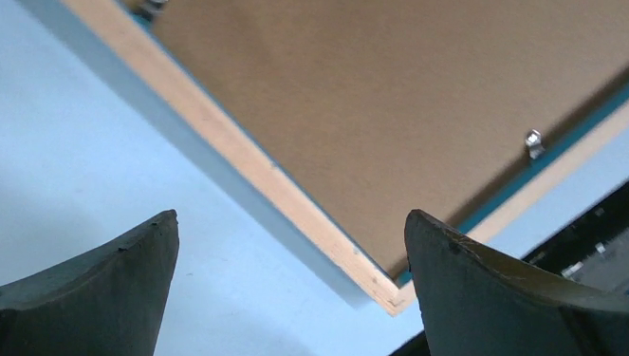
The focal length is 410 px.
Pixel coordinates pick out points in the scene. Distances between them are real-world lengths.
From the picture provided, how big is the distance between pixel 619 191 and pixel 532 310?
0.269 metres

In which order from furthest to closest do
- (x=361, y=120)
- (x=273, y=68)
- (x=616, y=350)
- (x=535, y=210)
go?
(x=535, y=210) > (x=361, y=120) > (x=273, y=68) > (x=616, y=350)

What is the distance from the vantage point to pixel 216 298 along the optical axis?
236 mm

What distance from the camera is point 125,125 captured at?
7.36 inches

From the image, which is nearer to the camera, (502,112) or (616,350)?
(616,350)

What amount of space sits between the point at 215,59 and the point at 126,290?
0.372 feet

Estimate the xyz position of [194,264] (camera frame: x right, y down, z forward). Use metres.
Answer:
(-0.067, 0.048, 0.224)

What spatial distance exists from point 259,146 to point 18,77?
109 mm

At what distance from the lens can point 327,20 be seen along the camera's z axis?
18.6 centimetres

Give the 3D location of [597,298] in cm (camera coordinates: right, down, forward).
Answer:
(4.8, 2.0, 7.2)

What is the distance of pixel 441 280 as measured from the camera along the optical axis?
11.5 cm

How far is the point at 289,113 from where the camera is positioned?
200mm

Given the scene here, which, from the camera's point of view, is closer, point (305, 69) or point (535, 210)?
point (305, 69)

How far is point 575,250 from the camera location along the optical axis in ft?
0.961

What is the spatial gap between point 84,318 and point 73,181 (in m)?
0.133

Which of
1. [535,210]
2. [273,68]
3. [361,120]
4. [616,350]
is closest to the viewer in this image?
[616,350]

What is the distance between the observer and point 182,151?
19.8 cm

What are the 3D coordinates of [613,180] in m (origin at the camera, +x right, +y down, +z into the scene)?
(0.197, 0.002, 0.276)

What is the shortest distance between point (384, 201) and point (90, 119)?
0.513 feet

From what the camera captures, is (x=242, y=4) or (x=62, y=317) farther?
(x=242, y=4)

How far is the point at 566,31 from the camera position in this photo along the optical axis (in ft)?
0.714

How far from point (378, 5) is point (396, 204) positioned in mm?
107

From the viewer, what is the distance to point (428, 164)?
229mm
